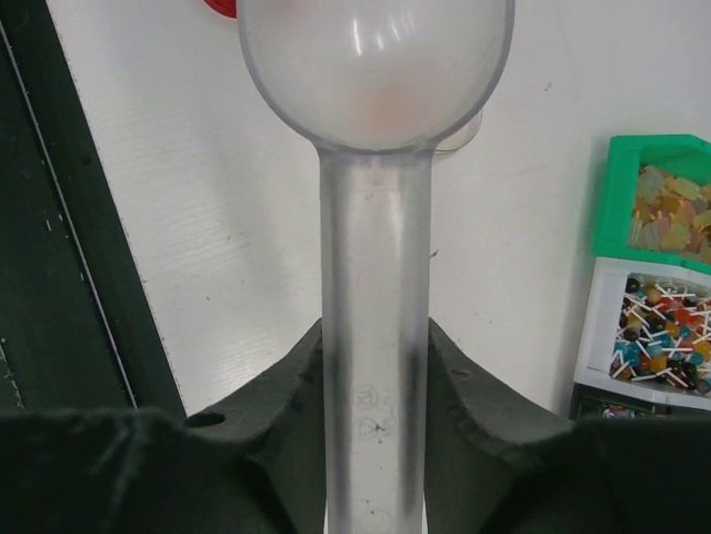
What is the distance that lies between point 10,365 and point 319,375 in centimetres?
33.3

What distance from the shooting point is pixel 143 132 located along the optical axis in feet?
1.20

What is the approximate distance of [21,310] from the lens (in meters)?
0.34

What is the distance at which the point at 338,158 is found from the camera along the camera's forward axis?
0.332 ft

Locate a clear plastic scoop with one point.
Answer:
(376, 67)

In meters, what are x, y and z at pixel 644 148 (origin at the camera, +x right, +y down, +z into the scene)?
(0.274, -0.112, 0.439)

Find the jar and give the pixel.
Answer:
(461,131)

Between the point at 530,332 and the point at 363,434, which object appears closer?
the point at 363,434

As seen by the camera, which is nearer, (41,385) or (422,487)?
(422,487)

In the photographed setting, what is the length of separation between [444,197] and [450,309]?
0.10 m

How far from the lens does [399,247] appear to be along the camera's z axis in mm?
106

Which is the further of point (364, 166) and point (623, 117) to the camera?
point (623, 117)

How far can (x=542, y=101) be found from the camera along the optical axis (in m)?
0.47

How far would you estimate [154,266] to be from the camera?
0.37 metres

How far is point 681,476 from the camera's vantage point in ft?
0.10

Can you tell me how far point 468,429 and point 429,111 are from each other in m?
0.06

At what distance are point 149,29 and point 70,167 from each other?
0.391 ft

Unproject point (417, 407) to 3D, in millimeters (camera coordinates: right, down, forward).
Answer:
(14, 33, 110)

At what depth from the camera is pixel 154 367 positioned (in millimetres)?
365
